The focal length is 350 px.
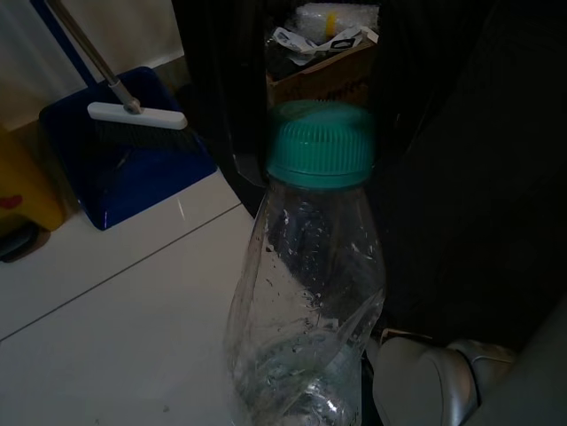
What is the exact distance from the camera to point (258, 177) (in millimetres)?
89

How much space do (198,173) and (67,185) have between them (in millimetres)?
276

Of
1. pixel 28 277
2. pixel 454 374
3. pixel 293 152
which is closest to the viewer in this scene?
pixel 293 152

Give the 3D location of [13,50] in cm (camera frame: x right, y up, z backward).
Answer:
(-46.8, 29.4, -60.8)

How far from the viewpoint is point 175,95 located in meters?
0.863

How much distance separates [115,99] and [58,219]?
27.4cm

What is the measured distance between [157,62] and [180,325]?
589 mm

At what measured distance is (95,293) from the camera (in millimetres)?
629

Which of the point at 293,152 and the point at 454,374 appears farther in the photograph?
the point at 454,374

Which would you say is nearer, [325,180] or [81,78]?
[325,180]

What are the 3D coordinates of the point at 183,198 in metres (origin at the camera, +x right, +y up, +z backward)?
(-0.207, 0.045, -0.730)

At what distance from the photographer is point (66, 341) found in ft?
1.927

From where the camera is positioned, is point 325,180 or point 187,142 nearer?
point 325,180

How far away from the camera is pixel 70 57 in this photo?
636mm

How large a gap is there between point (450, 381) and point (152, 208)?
617 millimetres

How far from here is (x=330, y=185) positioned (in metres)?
0.080

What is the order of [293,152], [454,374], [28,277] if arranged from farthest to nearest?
[28,277], [454,374], [293,152]

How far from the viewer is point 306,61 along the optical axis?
2.336ft

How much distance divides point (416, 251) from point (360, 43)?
418 mm

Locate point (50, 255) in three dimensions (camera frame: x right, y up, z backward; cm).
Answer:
(-44.2, -6.7, -66.4)

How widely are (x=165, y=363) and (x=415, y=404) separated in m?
0.408

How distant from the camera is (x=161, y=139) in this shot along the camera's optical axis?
752 mm

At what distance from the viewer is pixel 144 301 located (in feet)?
2.040
